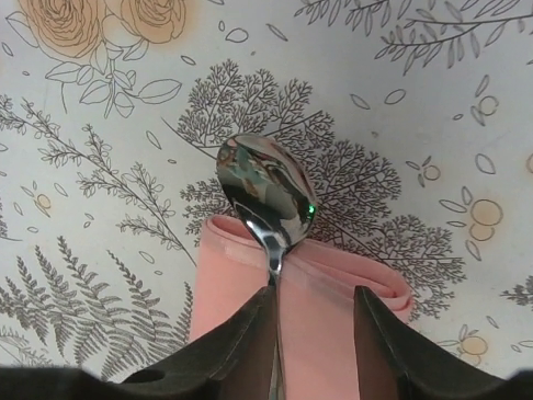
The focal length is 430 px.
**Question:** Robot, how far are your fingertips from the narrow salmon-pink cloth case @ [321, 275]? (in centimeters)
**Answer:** 1.8 centimeters

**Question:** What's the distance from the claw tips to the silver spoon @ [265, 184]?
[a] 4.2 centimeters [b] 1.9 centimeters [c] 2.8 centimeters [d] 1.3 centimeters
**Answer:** a

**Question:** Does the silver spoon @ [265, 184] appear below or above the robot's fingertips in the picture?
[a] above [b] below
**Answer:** a

